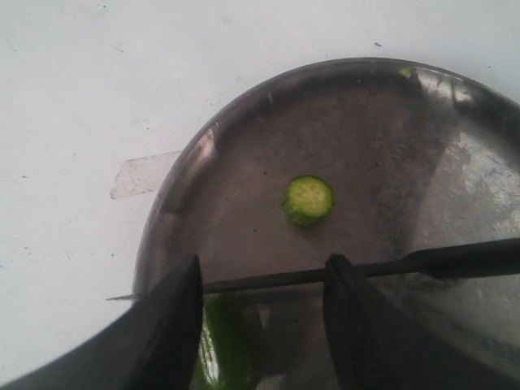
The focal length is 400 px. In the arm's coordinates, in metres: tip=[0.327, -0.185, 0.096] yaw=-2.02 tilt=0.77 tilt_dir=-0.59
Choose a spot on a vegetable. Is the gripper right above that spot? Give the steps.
Vegetable: at (223, 345)
Where the gripper would land: (242, 305)
Error right in the image ≈ -0.008 m
Error up in the image ≈ -0.016 m
Image right, in the arm's axes = (cos(yaw), sin(yaw)) = (cos(-2.02), sin(-2.02)) = (-0.434, -0.901)
Image up, in the arm's axes = (-sin(yaw), cos(yaw)) = (0.901, -0.434)
Move = error right · image right + error up · image up = -0.008 · (-0.434, -0.901) + (-0.016) · (0.901, -0.434) = (-0.011, 0.014) m
New position = tip + move = (0.327, -0.185) + (-0.011, 0.014) = (0.316, -0.171) m
Length of the move = √((-0.011)² + 0.014²) = 0.018 m
Lined up (within 0.02 m)? 0.018 < 0.02, so yes
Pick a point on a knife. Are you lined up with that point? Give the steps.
Knife: at (297, 279)
Where the gripper would land: (242, 305)
Error right in the image ≈ 0.028 m
Error up in the image ≈ 0.013 m
Image right, in the arm's axes = (cos(yaw), sin(yaw)) = (cos(-2.02), sin(-2.02)) = (-0.434, -0.901)
Image up, in the arm's axes = (-sin(yaw), cos(yaw)) = (0.901, -0.434)
Move = error right · image right + error up · image up = 0.028 · (-0.434, -0.901) + 0.013 · (0.901, -0.434) = (0.000, -0.031) m
New position = tip + move = (0.327, -0.185) + (0.000, -0.031) = (0.327, -0.216) m
Length of the move = √(0.000² + (-0.031)²) = 0.031 m
Lined up (within 0.02 m)? 0.031 ≥ 0.02, so no
